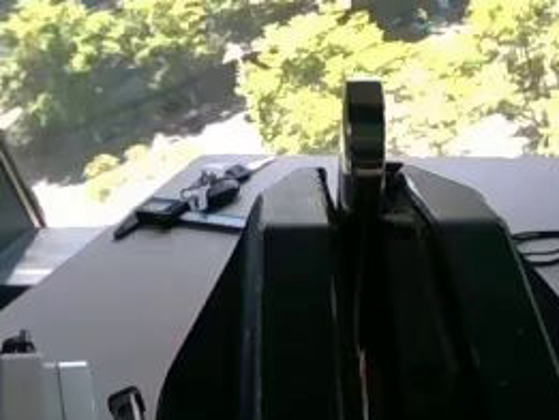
**Question:** What's the camera's distance to pixel (371, 88)? [inches]
**Answer:** Looking through the camera, pixel (371, 88) is about 3.6 inches away.

**Question:** Of pixel (497, 228) and pixel (157, 245), is the latter farther from the camera?
**Answer:** yes

**Question:** Pixel (240, 193) is it farther from camera than pixel (418, 262)?
**Answer:** yes

**Question:** Find how much deeper pixel (33, 391) is than pixel (476, 266) in this image. [inches]
**Answer:** The distance from the camera to pixel (33, 391) exceeds that to pixel (476, 266) by 8.6 inches.

